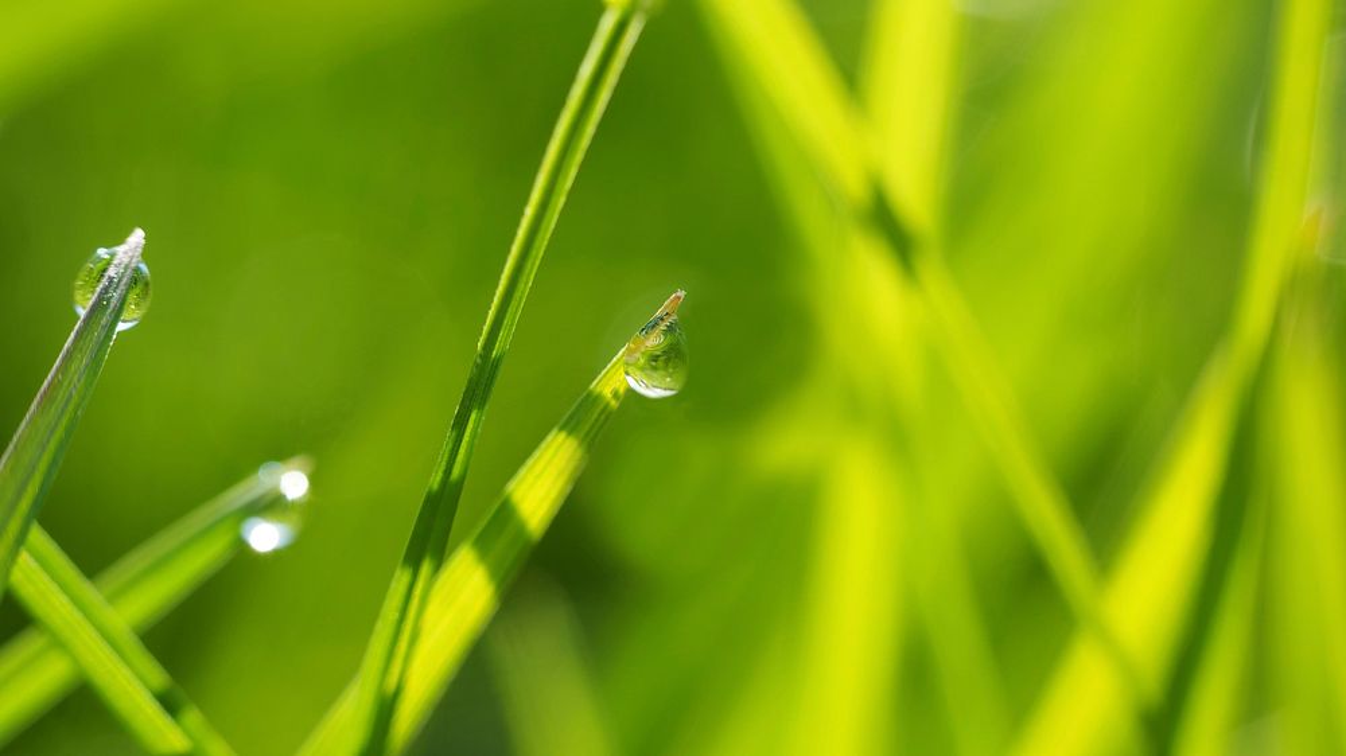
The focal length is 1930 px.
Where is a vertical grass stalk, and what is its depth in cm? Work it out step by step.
Location: (490, 558)
Edges: (337, 752), (680, 292)
Size in pixels = sqrt((680 - 337)**2 + (752 - 292)**2) = 574 px
Physical size ~ 1.7 cm
Distance from the camera = focal length * physical size / size in pixels = 1930 * 1.7 / 574 = 5.7 cm
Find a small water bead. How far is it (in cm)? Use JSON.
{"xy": [658, 354], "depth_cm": 6.0}
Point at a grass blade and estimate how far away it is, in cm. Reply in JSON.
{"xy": [108, 651], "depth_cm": 5.5}
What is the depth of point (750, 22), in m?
0.075
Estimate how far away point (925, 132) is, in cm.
8.4
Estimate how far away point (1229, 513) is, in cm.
6.6
